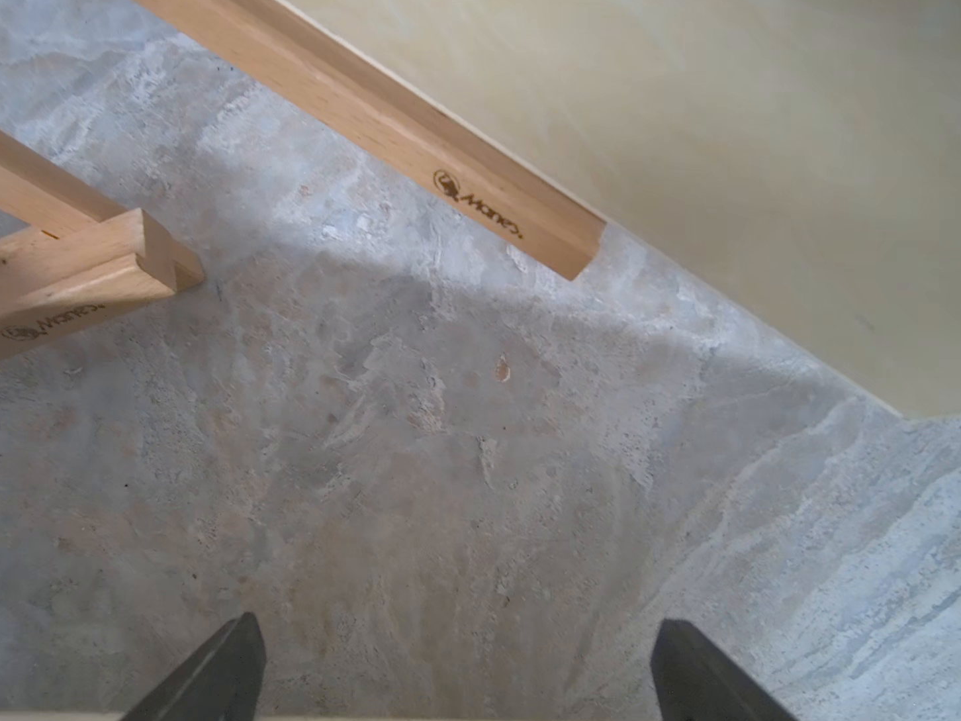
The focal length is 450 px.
Q1. Shift the hand to face the ledge near [388, 123]: how much over and up or down?
A1. 1.0 inches to the left and 3.7 inches up.

Q2. Does the extended centerline of the gripper come within 2 inches of the leaning board near [801, 136]?
A2. No.

Q3. What is the depth gap between the gripper fingertips and the leaning board near [801, 136], along the approach direction only?
A3. 2.3 inches.

